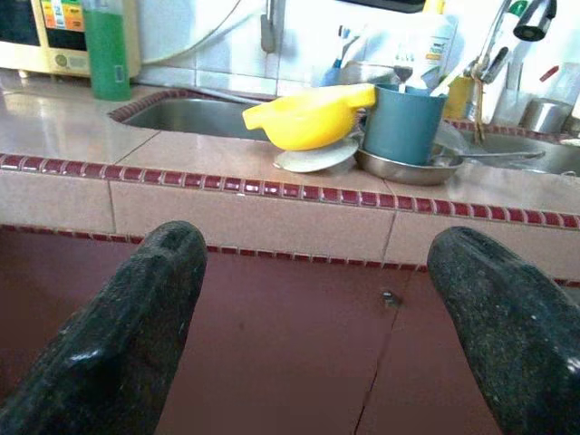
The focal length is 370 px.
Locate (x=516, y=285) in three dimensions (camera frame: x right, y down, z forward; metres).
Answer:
(0.043, 0.014, 0.070)

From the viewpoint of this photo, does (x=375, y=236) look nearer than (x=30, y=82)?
Yes

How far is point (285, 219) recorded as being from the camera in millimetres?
367

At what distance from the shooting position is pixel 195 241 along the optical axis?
0.096m

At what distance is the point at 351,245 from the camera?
0.380 metres

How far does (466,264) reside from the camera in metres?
0.085

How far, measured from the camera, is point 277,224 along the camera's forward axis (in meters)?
0.369

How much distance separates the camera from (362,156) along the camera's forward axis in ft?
1.339

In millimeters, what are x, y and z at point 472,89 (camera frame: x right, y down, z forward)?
(405, -285, 829)

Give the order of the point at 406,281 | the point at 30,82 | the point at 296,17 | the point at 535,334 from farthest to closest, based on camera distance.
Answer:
1. the point at 296,17
2. the point at 30,82
3. the point at 406,281
4. the point at 535,334

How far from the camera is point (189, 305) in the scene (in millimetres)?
89

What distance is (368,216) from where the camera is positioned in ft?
1.195

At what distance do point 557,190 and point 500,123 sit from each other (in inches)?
17.98

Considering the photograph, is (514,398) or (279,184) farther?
(279,184)

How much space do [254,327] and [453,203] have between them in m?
0.314

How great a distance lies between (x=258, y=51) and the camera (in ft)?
2.675

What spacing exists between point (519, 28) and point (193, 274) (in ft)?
2.390

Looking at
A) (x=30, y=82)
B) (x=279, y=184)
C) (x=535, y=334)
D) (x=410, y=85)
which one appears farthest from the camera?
(x=30, y=82)

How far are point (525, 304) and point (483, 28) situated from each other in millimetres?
927

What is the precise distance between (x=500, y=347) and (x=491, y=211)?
340mm

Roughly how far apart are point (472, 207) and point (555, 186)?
0.176 metres

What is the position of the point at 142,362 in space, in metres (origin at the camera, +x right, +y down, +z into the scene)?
(-0.027, 0.026, 0.064)

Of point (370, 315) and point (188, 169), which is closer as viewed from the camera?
point (188, 169)
